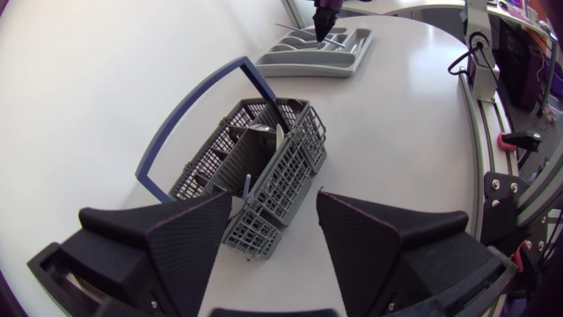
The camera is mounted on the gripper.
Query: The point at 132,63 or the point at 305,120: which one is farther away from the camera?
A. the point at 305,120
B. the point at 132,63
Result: B
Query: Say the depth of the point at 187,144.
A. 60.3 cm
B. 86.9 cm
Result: A
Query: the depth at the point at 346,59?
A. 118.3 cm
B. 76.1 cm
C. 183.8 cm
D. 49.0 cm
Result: D
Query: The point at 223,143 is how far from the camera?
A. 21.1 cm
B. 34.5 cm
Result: B
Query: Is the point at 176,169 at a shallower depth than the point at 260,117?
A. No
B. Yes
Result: A
